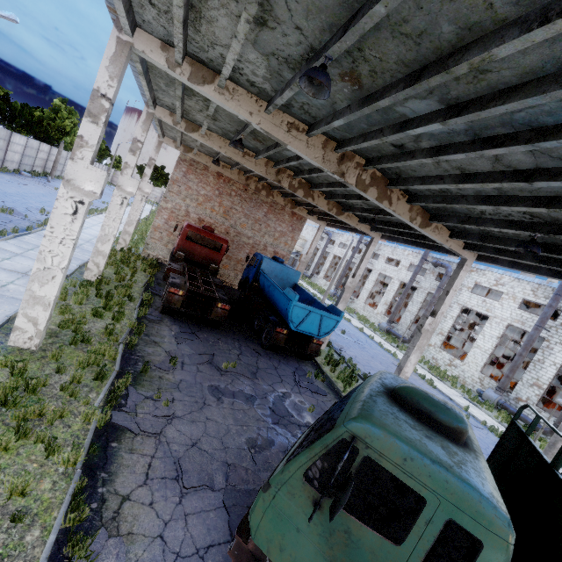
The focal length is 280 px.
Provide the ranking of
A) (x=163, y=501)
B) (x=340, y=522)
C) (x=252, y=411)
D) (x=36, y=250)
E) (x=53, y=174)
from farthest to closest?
(x=53, y=174), (x=36, y=250), (x=252, y=411), (x=163, y=501), (x=340, y=522)

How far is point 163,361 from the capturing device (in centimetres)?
906

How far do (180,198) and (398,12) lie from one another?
18.6 m

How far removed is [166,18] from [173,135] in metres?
12.7

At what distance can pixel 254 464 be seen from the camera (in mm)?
6785

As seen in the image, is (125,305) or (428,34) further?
(125,305)

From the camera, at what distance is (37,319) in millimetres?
7004

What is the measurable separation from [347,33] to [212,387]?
9.03 m

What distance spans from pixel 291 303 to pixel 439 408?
29.0ft

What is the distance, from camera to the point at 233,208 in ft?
69.4

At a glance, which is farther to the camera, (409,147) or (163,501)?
(409,147)

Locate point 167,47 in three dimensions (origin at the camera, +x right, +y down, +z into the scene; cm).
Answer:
(-256, -525, 632)

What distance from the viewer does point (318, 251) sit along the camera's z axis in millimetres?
59188

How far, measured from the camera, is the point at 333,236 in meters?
56.1

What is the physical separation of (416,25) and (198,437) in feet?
28.2

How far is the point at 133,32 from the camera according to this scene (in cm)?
598

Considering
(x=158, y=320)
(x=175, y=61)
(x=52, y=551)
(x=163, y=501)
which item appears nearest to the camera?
(x=52, y=551)

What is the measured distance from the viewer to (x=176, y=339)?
426 inches

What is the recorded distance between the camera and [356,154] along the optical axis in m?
8.61

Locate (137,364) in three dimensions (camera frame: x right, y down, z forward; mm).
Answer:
(-4295, 2509, 8406)

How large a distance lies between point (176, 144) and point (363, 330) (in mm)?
23419

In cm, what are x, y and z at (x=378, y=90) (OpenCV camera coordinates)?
(176, -345, 510)

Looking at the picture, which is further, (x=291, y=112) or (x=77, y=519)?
(x=291, y=112)
